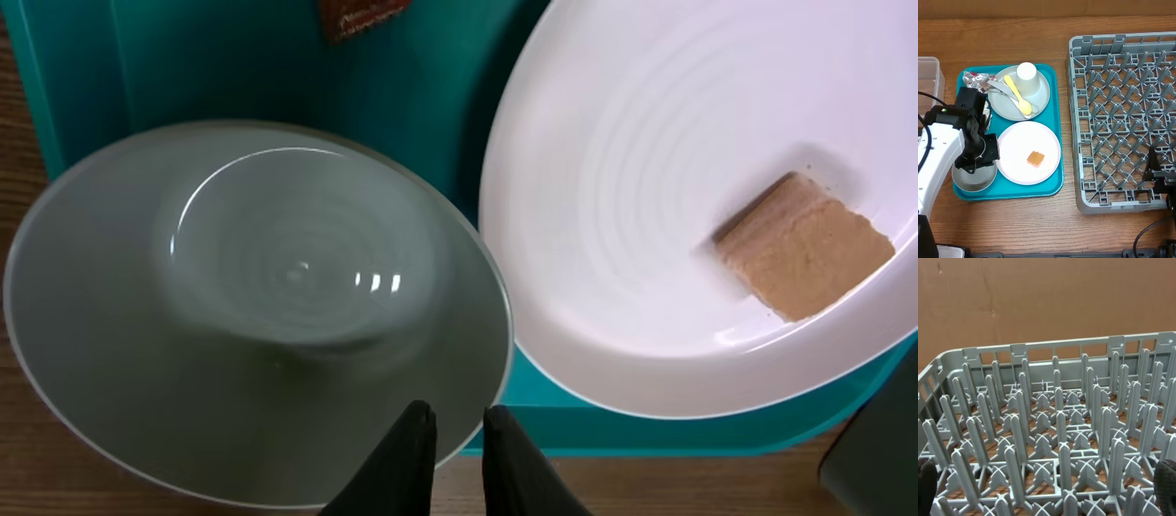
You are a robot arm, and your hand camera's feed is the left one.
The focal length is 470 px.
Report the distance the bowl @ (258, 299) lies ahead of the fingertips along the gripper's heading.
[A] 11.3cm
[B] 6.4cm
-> B
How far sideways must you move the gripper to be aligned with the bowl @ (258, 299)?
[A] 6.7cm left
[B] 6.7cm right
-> A
